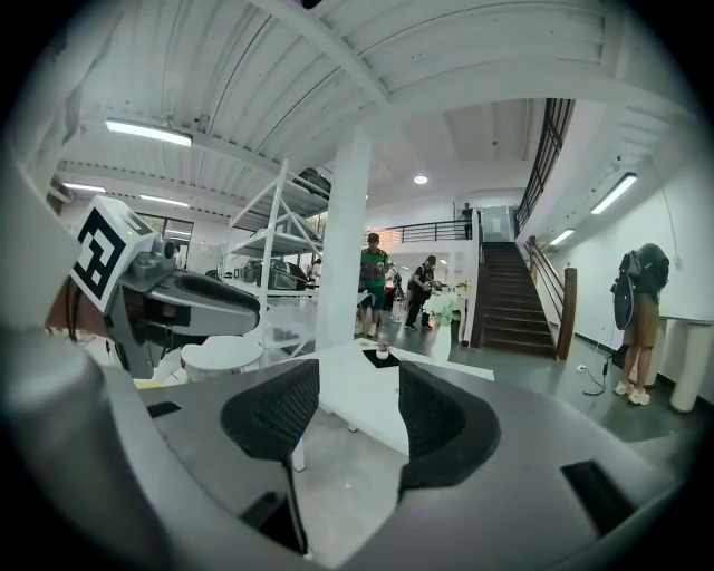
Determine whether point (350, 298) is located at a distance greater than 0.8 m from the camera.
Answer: Yes.
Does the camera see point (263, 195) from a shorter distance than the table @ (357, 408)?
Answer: No.
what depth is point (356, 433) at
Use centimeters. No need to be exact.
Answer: 105
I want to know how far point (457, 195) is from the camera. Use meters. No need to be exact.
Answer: 5.70
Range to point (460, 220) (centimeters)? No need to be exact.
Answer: 565
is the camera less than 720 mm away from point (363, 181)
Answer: No.
